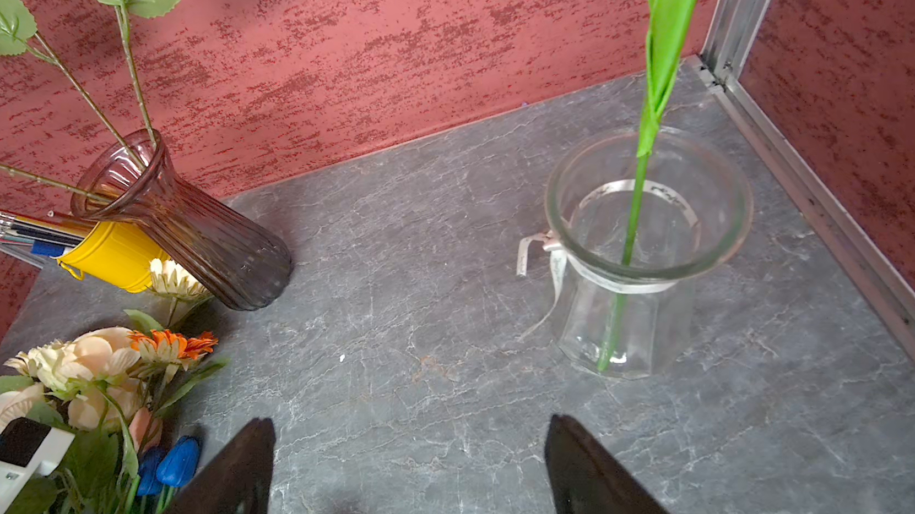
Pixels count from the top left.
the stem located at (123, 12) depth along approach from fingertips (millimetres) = 261
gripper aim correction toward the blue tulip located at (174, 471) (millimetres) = 236 left, 287 down
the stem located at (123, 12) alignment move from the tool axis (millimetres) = 220 left, 100 up
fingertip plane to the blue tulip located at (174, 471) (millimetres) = 171
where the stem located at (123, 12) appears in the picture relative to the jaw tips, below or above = above
